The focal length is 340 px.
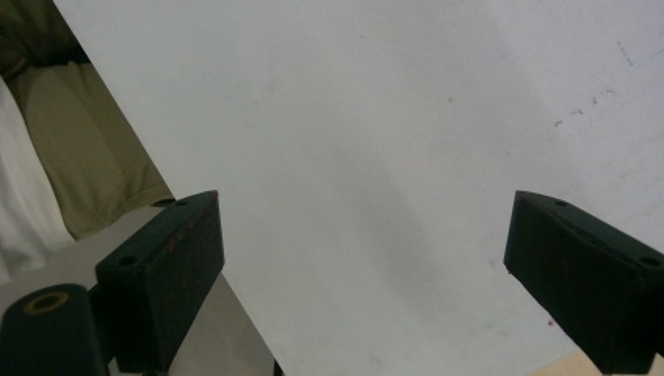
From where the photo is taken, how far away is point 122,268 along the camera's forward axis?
0.061 m

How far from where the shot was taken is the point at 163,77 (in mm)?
199

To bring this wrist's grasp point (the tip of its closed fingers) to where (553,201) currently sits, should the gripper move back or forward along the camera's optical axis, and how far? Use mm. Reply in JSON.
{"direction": "back", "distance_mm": 24}

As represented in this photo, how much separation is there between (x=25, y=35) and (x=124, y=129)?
0.589ft

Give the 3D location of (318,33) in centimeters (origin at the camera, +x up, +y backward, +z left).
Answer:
(8.5, -18.8, 0.7)

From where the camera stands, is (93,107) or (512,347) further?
(93,107)

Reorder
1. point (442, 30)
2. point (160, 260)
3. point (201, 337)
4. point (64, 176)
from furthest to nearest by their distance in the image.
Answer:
point (201, 337) > point (64, 176) > point (442, 30) > point (160, 260)

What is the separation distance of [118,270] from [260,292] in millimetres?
149

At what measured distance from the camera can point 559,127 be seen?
17.9 centimetres

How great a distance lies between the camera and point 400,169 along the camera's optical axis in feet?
0.620

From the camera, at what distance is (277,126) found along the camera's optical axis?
194 millimetres

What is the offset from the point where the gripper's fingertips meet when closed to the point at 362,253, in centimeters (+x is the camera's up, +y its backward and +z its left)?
(-3.1, -8.2, -0.9)

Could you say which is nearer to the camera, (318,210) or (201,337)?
(318,210)

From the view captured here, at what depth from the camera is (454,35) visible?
0.181 m

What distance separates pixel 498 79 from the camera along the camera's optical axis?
18.0 cm

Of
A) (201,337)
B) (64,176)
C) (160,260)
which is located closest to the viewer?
(160,260)

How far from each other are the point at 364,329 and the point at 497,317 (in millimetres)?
75

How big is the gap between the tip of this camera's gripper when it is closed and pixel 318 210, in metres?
0.085

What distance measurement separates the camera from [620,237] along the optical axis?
0.072m

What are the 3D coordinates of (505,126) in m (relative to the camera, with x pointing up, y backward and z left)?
(0.033, -0.182, -0.093)

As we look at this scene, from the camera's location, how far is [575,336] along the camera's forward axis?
75 millimetres

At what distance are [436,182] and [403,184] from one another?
18 mm

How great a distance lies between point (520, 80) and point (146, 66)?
0.692ft

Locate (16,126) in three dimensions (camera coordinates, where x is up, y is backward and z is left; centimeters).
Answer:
(5.3, -29.4, 27.3)

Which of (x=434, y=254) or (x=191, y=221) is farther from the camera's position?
(x=434, y=254)

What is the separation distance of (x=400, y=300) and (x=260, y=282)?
0.082 meters

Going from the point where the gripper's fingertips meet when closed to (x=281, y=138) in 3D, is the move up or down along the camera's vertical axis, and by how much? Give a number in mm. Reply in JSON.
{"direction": "up", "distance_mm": 34}
